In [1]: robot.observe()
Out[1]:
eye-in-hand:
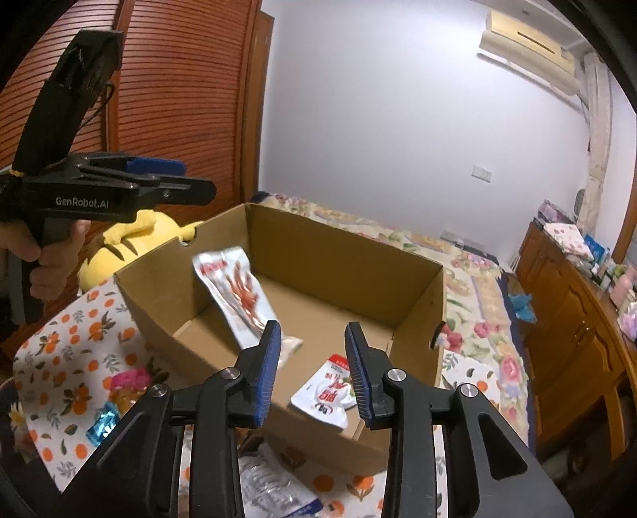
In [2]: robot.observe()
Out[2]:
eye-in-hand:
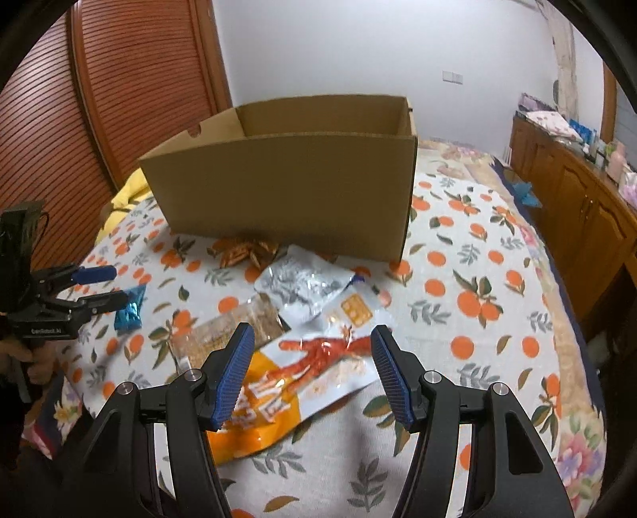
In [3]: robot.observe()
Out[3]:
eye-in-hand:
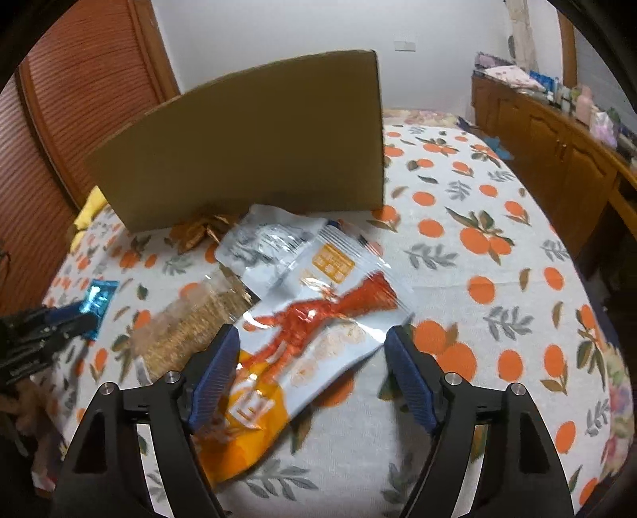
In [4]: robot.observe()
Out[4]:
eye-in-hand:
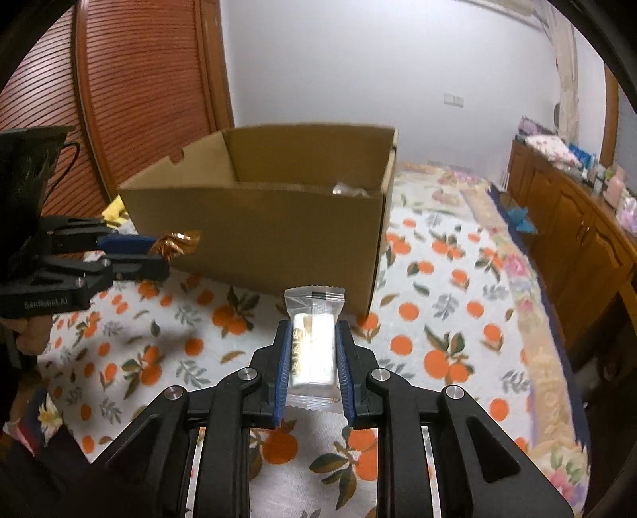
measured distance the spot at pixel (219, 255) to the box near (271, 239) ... 73 mm
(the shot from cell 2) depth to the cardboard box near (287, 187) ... 198 mm
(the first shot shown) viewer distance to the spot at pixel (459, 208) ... 1705 mm
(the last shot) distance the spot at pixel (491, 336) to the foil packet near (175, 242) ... 286 mm
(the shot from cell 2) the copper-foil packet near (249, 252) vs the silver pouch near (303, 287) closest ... the silver pouch
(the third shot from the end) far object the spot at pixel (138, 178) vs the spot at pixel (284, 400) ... the spot at pixel (138, 178)
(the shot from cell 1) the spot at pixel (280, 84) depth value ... 1759 mm
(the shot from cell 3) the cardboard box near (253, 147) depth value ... 156 mm
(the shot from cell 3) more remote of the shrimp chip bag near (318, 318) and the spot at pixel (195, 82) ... the spot at pixel (195, 82)
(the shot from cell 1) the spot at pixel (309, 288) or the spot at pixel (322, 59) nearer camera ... the spot at pixel (309, 288)
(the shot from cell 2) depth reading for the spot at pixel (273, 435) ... 126 mm
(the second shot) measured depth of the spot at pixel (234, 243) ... 263 mm
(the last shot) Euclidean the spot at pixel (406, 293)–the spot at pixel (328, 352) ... 159 mm
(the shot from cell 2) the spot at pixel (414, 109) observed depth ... 1586 mm
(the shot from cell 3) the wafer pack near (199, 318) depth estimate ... 126 mm
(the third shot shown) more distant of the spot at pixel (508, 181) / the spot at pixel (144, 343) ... the spot at pixel (508, 181)
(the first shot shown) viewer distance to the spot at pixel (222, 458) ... 43 mm
